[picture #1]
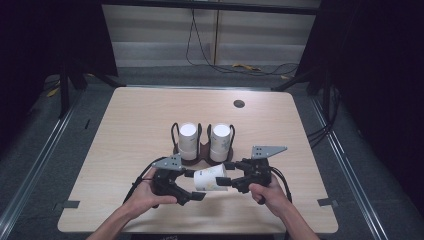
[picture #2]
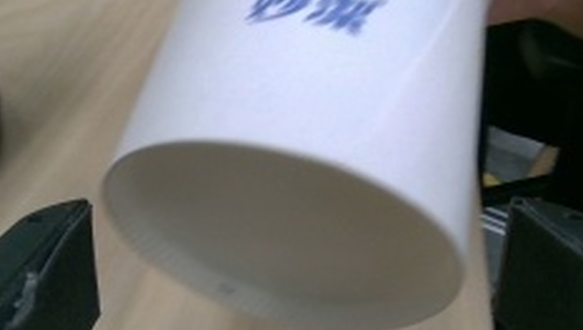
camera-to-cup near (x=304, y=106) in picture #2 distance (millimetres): 70
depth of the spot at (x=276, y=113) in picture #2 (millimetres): 70
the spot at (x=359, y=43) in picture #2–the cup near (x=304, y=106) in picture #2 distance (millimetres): 12
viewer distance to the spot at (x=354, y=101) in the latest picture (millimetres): 71
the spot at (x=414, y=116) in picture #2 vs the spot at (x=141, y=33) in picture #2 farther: spot at (x=141, y=33) in picture #2
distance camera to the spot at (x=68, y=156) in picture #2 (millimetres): 213
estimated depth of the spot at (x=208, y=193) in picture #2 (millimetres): 80
